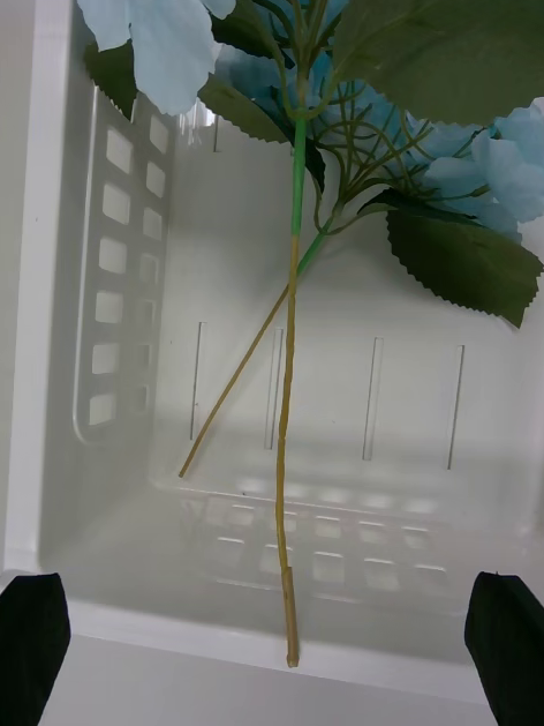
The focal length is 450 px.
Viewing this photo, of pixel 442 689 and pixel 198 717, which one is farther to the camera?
pixel 198 717

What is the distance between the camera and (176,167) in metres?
0.276

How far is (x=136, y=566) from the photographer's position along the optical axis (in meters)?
0.202

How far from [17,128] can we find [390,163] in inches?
9.49

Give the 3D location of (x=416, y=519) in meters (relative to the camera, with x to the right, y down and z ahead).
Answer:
(0.086, 0.093, 0.268)

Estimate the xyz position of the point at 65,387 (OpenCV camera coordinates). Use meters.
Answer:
(-0.089, 0.010, 0.193)

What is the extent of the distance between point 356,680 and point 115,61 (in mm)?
266

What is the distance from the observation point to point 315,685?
293 millimetres

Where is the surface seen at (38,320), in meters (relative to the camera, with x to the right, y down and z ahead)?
(-0.094, -0.017, 0.180)

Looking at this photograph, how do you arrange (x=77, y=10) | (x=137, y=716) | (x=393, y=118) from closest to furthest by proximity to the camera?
1. (x=77, y=10)
2. (x=393, y=118)
3. (x=137, y=716)

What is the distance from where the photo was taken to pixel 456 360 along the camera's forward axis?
0.265 metres

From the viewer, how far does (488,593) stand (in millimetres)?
96

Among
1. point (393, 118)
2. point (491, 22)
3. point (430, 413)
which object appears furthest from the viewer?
point (430, 413)

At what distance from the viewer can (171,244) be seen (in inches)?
10.99

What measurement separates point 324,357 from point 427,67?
0.504ft

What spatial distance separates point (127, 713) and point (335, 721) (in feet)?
0.468

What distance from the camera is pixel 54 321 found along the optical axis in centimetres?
18.2

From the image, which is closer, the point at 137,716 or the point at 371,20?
the point at 371,20

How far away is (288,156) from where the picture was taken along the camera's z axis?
0.270 m

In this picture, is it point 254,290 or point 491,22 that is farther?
point 254,290

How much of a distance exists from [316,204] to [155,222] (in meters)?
0.094

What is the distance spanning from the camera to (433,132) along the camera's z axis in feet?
0.694

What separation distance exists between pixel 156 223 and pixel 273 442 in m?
0.148
